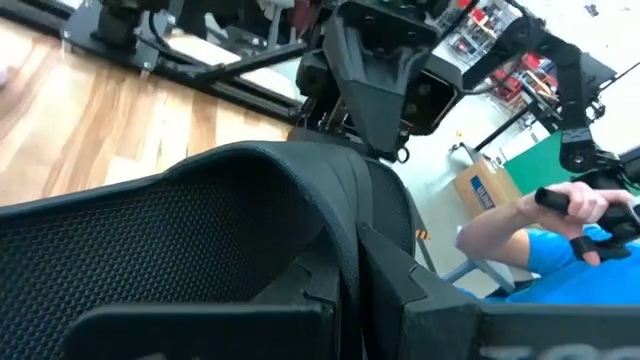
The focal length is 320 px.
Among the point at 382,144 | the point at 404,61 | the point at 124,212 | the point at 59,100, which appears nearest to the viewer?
the point at 124,212

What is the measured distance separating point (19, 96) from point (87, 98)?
0.072 metres

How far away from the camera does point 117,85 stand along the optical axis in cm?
50.5

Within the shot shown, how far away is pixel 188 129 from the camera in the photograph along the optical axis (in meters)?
0.533

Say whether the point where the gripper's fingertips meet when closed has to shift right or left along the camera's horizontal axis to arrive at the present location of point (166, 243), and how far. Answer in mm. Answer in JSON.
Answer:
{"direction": "left", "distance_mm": 64}

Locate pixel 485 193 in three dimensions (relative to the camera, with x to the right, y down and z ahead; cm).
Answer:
(146.2, 9.5, 288.5)

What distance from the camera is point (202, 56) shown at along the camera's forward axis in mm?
634

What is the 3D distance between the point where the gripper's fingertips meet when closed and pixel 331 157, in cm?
3.0

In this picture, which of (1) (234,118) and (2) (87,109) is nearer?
(2) (87,109)

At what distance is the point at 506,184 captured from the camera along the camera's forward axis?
2965mm

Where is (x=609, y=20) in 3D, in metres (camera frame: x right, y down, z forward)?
(3.259, -1.840, 3.643)

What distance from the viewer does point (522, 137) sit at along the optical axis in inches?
156.20

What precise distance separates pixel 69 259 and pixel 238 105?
1.916ft

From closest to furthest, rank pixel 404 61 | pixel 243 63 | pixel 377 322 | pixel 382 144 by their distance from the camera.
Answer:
pixel 377 322
pixel 382 144
pixel 404 61
pixel 243 63

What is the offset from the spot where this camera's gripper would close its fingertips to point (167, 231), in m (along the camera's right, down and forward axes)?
(-0.064, -0.002, 0.003)

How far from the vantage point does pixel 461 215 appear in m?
2.930

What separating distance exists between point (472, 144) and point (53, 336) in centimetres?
433.1

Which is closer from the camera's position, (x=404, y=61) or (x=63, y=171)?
(x=404, y=61)

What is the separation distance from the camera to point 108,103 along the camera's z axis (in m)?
0.473

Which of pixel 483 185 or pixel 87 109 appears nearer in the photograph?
pixel 87 109

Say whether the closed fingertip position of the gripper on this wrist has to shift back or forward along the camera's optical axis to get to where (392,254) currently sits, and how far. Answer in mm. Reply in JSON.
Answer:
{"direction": "back", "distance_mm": 30}

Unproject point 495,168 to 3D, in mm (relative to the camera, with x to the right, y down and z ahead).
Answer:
(1662, -138, 3088)

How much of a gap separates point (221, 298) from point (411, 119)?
164 millimetres

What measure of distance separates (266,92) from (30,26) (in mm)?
385

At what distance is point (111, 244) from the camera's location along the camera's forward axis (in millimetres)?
106

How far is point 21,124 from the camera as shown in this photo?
0.383m

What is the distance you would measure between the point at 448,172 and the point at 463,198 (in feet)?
1.300
